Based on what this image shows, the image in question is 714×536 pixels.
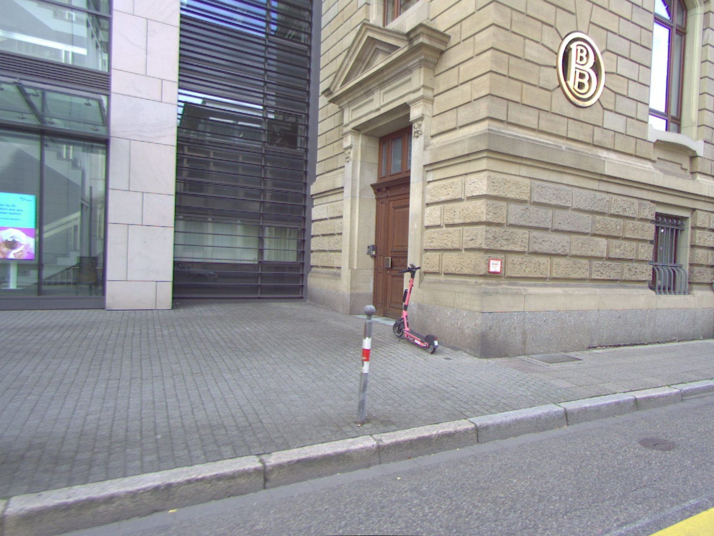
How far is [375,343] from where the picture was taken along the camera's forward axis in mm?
6899

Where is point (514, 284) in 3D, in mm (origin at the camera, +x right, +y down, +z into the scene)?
(2531, 254, 6941)

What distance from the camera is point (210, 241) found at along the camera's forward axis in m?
11.5

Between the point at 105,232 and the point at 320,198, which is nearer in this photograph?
the point at 105,232

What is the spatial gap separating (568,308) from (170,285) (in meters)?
8.59

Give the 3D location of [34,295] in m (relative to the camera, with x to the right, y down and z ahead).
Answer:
(-6.24, 0.52, 8.78)

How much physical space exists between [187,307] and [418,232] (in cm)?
534

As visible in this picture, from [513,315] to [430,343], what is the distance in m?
1.46

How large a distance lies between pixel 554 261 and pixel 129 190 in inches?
330

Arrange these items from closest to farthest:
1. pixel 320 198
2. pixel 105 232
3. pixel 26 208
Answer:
pixel 105 232, pixel 320 198, pixel 26 208

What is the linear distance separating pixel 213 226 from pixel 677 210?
1086cm

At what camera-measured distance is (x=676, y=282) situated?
9.22m

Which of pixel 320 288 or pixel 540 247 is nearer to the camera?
pixel 540 247

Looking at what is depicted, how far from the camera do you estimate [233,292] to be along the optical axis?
1124 cm

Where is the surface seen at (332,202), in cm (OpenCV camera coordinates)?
(-60, -154, 1075)

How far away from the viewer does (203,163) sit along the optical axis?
10824 millimetres

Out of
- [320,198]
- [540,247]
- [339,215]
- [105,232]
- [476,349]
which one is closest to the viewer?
[476,349]

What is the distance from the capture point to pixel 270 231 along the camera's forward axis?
12138 millimetres

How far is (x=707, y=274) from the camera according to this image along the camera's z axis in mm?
9629

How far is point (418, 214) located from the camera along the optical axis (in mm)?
7808

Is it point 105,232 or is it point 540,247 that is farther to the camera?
point 105,232

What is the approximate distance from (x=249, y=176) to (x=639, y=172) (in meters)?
8.73

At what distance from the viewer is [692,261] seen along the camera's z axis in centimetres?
945
